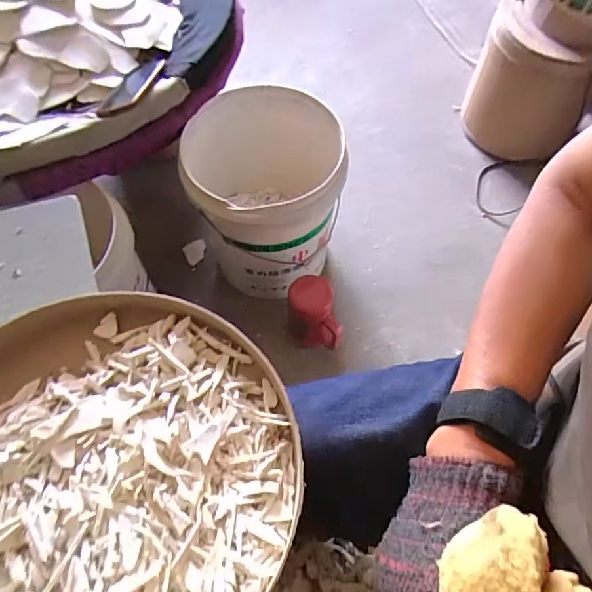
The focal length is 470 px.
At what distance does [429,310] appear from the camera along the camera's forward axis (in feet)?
3.373

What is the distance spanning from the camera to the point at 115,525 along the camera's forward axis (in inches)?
14.06

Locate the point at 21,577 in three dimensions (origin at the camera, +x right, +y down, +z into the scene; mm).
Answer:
(-201, 206, 339)

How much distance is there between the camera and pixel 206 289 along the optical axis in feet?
3.521

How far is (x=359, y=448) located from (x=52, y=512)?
24.9cm

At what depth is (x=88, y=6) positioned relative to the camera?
865 mm

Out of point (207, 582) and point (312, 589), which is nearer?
point (207, 582)

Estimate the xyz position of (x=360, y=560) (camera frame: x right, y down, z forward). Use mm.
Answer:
(69, 285, 501)

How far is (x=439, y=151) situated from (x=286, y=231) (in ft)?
1.807

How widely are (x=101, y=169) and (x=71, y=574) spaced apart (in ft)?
2.058

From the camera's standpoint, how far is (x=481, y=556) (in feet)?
0.732

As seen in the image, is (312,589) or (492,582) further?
(312,589)

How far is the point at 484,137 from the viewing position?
1.143m

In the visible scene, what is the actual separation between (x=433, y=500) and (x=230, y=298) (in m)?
0.847

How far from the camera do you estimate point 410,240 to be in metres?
1.088

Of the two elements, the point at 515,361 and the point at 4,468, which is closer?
the point at 515,361

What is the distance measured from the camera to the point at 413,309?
1032 millimetres

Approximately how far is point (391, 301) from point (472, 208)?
298 mm

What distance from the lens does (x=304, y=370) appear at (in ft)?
3.215

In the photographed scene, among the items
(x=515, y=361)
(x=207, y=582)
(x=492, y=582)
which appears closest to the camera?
(x=492, y=582)

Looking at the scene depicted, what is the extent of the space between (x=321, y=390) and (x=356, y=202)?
0.740m

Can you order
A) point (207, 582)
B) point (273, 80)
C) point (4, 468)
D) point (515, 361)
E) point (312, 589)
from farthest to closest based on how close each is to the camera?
point (273, 80), point (312, 589), point (4, 468), point (207, 582), point (515, 361)

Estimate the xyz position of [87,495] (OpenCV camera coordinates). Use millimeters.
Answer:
(-163, 156, 364)
